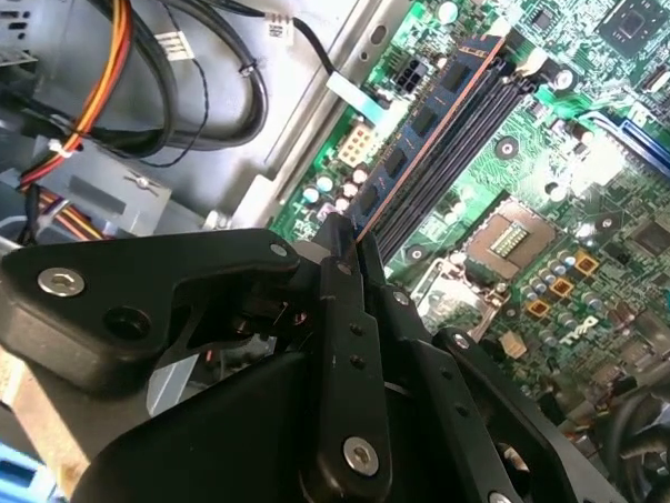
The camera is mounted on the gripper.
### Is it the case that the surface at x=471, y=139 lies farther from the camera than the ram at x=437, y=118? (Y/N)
Y

